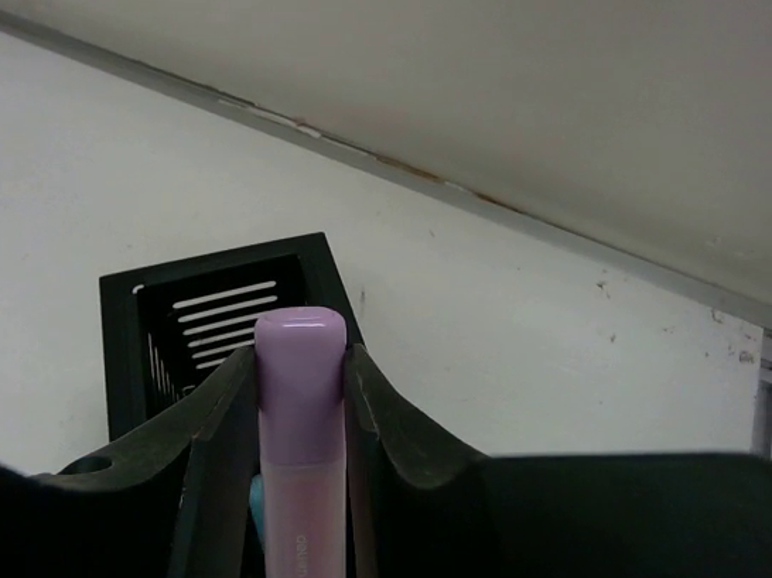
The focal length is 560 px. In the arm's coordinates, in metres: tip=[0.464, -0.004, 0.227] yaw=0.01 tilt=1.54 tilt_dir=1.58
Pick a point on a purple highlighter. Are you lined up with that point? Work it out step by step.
Purple highlighter: pixel (297, 437)
Where the gripper would land if it went straight down: (302, 358)
Gap right in the image ≈ -0.001 m
Gap up in the image ≈ -0.018 m
Image right, in the arm's axes = (cos(yaw), sin(yaw)) = (cos(0.01), sin(0.01)) = (1.000, 0.010)
Image up, in the arm's axes = (-sin(yaw), cos(yaw)) = (-0.010, 1.000)
Move = gap right × image right + gap up × image up = -0.001 × (1.000, 0.010) + (-0.018) × (-0.010, 1.000) = (-0.001, -0.018) m
Target = tip + move = (0.464, -0.004) + (-0.001, -0.018) = (0.463, -0.022) m
Distance to move = √((-0.001)² + (-0.018)²) = 0.018 m
Lined up (within 0.02 m)? 0.018 < 0.02, so yes
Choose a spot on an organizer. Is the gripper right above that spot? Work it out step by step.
Organizer: pixel (215, 314)
Where the gripper would land if it went straight down: (302, 358)
Gap right in the image ≈ -0.045 m
Gap up in the image ≈ 0.085 m
Image right, in the arm's axes = (cos(yaw), sin(yaw)) = (cos(0.01), sin(0.01)) = (1.000, 0.010)
Image up, in the arm's axes = (-sin(yaw), cos(yaw)) = (-0.010, 1.000)
Move = gap right × image right + gap up × image up = -0.045 × (1.000, 0.010) + 0.085 × (-0.010, 1.000) = (-0.046, 0.085) m
Target = tip + move = (0.464, -0.004) + (-0.046, 0.085) = (0.418, 0.081) m
Distance to move = √((-0.046)² + 0.085²) = 0.097 m
Lined up (within 0.02 m)? 0.097 ≥ 0.02, so no
